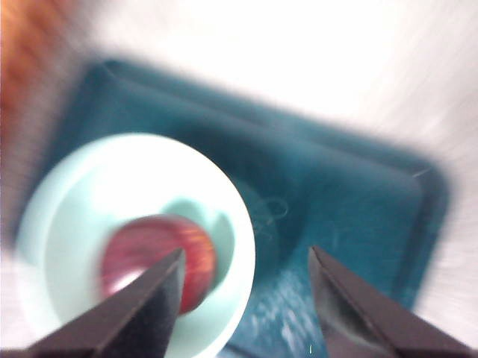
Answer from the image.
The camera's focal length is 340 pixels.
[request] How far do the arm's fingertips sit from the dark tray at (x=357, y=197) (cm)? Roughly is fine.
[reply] 11
